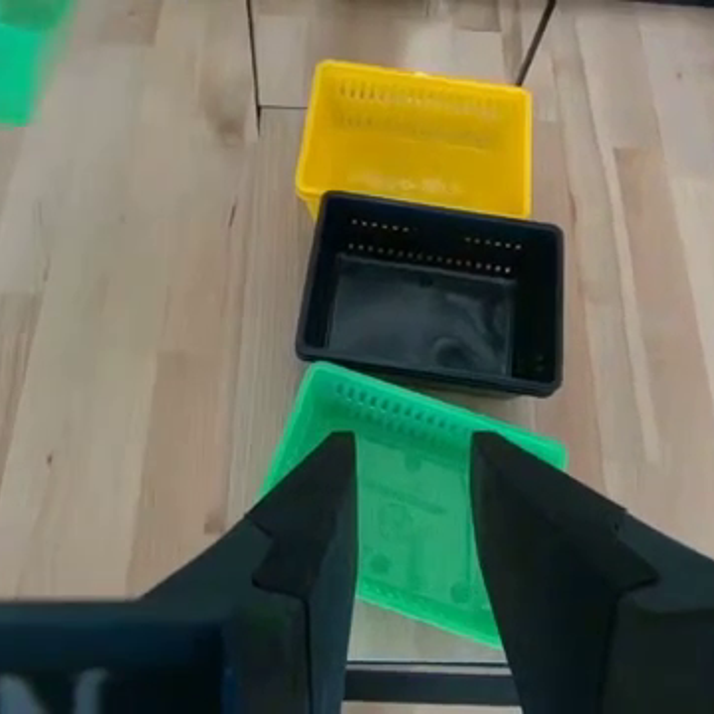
When the green basket located at (419, 578) and the yellow basket located at (415, 137) are compared, the object closer to the robot's fingertips is the green basket.
The black basket located at (433, 288) is the target; the vertical direction the green basket located at (419, 578) needs to travel in the image is up.
Horizontal side of the black basket located at (433, 288) where the fingertips appear: left
